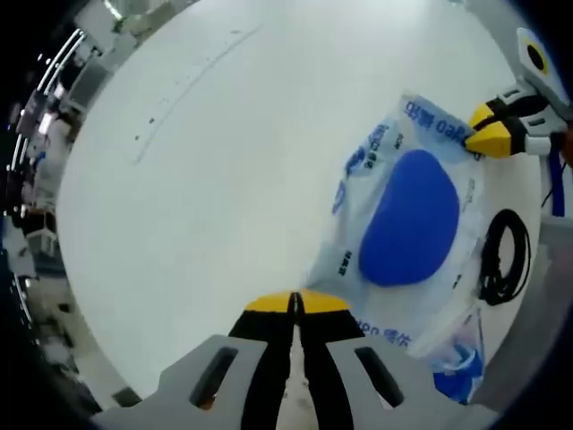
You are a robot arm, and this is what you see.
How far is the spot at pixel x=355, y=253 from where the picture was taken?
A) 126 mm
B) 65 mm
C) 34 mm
A
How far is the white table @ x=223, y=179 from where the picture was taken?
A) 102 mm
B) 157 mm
B
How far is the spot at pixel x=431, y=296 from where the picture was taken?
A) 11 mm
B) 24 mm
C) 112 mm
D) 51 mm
C
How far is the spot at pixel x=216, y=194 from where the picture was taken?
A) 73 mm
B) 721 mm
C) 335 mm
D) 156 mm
D
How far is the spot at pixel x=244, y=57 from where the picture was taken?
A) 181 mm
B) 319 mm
A
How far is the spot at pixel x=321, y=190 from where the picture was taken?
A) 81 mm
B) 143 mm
B
